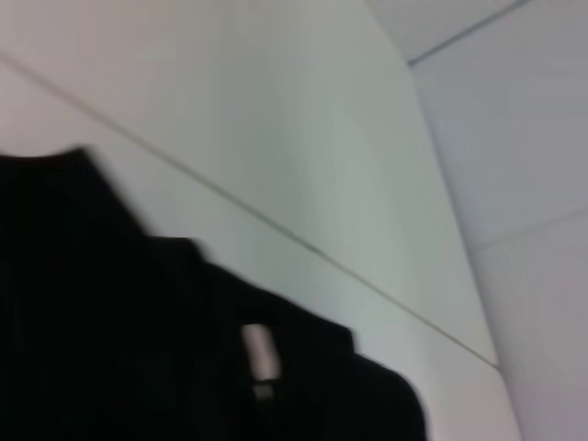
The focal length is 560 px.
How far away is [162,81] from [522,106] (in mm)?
702

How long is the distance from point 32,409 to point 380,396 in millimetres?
201

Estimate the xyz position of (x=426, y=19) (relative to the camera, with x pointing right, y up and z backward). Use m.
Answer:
(0.235, 0.345, -0.953)

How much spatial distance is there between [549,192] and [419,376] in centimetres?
43.5

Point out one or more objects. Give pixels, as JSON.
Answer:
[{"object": "black shirt", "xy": [111, 349]}]

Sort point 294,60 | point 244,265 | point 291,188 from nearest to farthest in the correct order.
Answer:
point 244,265 < point 291,188 < point 294,60

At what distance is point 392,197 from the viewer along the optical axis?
65.1 centimetres

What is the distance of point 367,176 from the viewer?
602 millimetres

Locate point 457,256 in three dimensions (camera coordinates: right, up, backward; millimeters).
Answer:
(240, -47, -797)

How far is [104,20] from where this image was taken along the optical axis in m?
0.322

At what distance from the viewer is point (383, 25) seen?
0.952 m

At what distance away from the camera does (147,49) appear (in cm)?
34.7

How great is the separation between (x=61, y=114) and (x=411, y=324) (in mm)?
392

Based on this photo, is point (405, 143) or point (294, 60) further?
point (405, 143)

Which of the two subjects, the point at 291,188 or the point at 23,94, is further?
the point at 291,188

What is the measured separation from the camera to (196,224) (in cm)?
31.9

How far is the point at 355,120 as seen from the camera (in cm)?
63.8

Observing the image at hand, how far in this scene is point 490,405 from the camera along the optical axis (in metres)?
0.666
